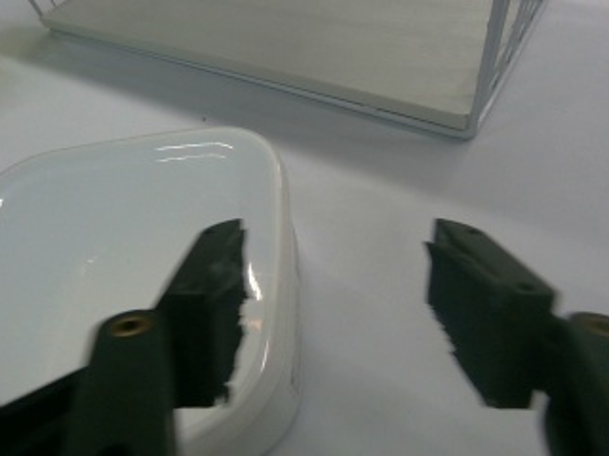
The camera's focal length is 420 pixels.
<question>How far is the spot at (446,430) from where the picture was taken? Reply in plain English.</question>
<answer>In this image, the depth of the spot at (446,430) is roughly 147 mm.</answer>
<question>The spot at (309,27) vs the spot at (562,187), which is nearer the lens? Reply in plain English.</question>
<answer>From the camera's viewpoint, the closer of the spot at (309,27) and the spot at (562,187) is the spot at (562,187).</answer>
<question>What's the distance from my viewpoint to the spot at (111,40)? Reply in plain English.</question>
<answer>The spot at (111,40) is at a depth of 334 mm.</answer>
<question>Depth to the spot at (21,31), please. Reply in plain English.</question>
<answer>Measured from the camera, the spot at (21,31) is 396 mm away.</answer>
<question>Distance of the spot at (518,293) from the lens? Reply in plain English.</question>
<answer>In camera coordinates, the spot at (518,293) has a depth of 71 mm.</answer>
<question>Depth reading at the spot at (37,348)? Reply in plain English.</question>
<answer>The distance from the camera to the spot at (37,348) is 191 mm.</answer>
